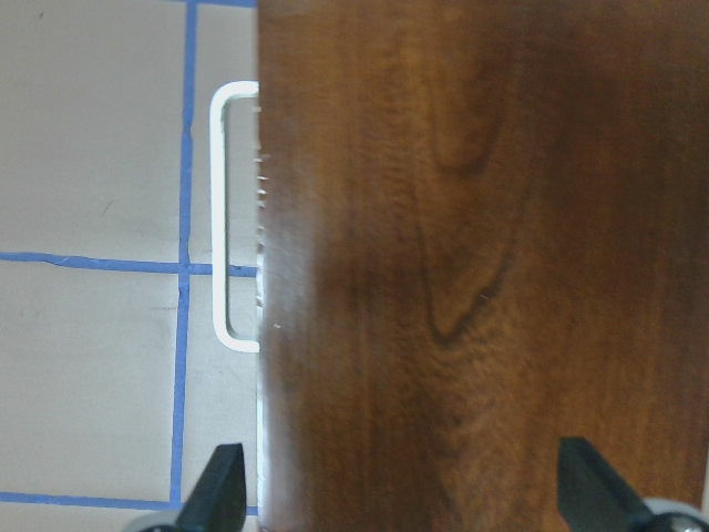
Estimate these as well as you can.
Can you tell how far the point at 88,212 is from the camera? The camera is separated from the point at 88,212 by 45.5 centimeters.
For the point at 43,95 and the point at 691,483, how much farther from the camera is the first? The additional distance from the camera to the point at 43,95, beyond the point at 691,483, is 13.9 centimeters.
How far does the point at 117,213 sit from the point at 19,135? The direct distance between the point at 19,135 and the point at 117,213 works out to 10.4 centimeters.
